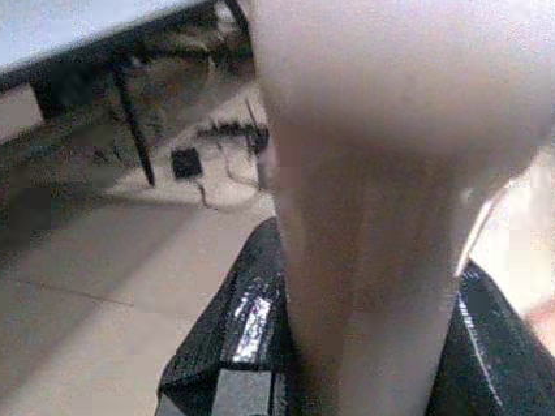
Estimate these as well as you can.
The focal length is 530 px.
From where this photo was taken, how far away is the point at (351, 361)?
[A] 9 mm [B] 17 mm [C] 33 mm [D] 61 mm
[D]
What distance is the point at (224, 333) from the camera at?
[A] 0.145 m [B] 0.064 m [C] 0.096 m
[B]
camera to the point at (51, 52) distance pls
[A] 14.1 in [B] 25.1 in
[B]
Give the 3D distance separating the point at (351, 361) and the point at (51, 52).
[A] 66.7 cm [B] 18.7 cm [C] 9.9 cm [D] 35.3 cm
[A]
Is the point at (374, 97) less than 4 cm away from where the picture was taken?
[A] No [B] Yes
[A]
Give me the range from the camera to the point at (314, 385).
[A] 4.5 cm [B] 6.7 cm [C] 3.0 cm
[B]
